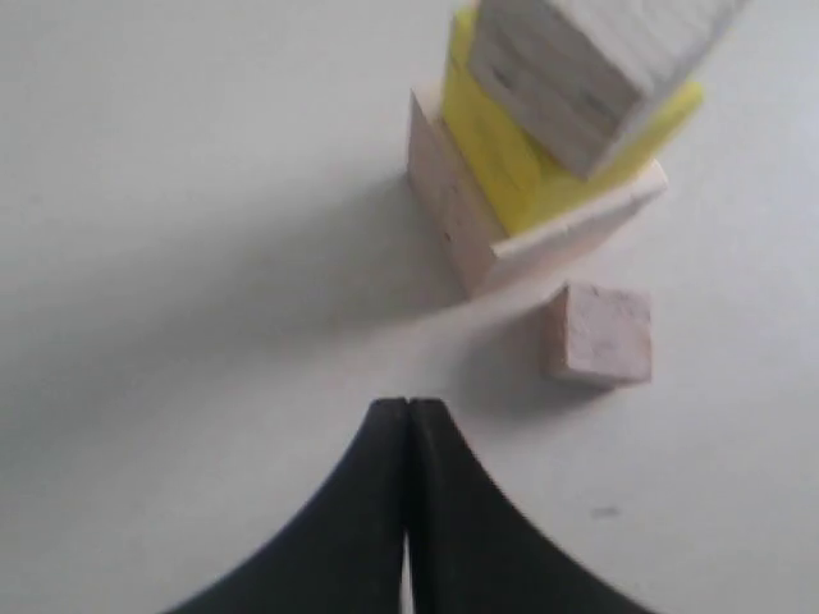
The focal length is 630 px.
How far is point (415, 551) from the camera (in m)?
0.10
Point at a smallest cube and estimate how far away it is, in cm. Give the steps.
Pixel: (598, 326)
Opposite edges: (546, 333), (651, 337)
Size in pixels = sqrt((651 - 546)**2 + (337 - 333)**2) = 105 px
Physical size ~ 4.7 cm
Distance from the camera = focal length * physical size / size in pixels = 630 * 4.7 / 105 = 28.2 cm
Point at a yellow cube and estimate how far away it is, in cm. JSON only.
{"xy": [527, 188], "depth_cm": 21.3}
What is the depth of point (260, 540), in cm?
29.0
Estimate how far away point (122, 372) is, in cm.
30.4
